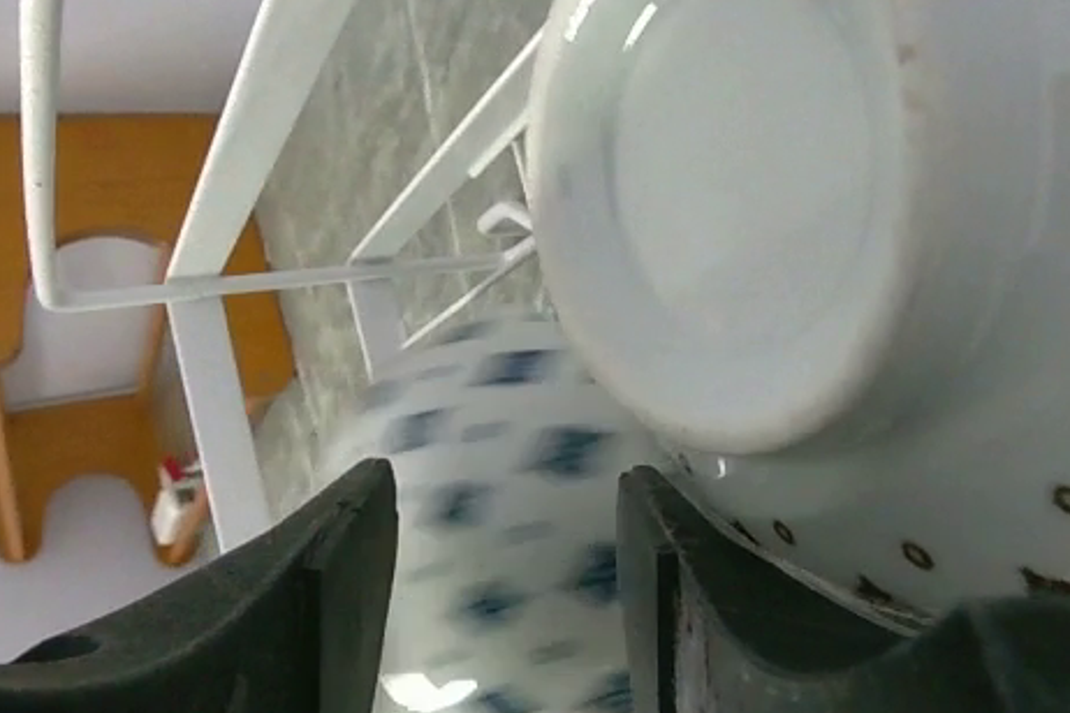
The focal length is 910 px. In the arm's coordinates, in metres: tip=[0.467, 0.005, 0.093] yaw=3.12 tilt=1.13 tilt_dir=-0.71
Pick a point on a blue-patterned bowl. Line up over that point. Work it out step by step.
Blue-patterned bowl: pixel (506, 695)
Where the gripper would land: (521, 473)
Error right in the image ≈ 0.011 m
Error up in the image ≈ -0.033 m
Image right, in the arm's axes = (cos(yaw), sin(yaw)) = (cos(3.12), sin(3.12)) = (-1.000, 0.022)
Image up, in the arm's axes = (-sin(yaw), cos(yaw)) = (-0.022, -1.000)
Move = error right × image right + error up × image up = 0.011 × (-1.000, 0.022) + (-0.033) × (-0.022, -1.000) = (-0.010, 0.033) m
Target = tip + move = (0.467, 0.005) + (-0.010, 0.033) = (0.457, 0.038) m
Length of the move = √((-0.010)² + 0.033²) = 0.034 m
Lined up to begin with (within 0.02 m)? 0.034 ≥ 0.02, so no
